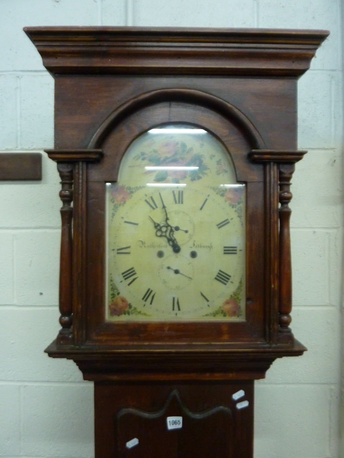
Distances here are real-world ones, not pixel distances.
[INFO] straight-line distance point (227, 16) to point (138, 349): 1.0 metres
[INFO] viewer distance to the arched top molding at (180, 98): 1.4 metres
[INFO] the turned wooden column at (67, 233) camera distance: 1.4 metres
[INFO] estimated depth of the painted clock dial: 1.4 metres
[INFO] lens-to-point (227, 16) distance: 1.8 metres
[INFO] depth reading for the dark wood trim at (175, 49): 1.4 metres
